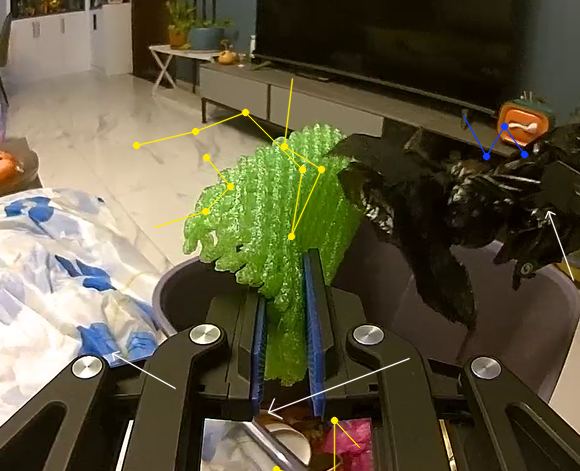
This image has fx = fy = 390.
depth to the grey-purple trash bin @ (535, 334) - 24.4 cm.
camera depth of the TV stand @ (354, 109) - 144.3 cm.
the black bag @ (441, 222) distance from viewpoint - 13.8 cm.
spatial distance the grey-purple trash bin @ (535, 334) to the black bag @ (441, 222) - 18.9 cm.
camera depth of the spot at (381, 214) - 13.2 cm.
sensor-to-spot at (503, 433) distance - 5.0 cm.
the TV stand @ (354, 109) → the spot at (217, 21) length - 164.0 cm.
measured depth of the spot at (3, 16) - 301.0 cm.
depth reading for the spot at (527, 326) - 25.7 cm.
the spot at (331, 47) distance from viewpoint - 169.5 cm.
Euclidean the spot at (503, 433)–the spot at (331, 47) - 190.4 cm.
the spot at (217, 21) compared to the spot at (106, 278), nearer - The spot at (106, 278).
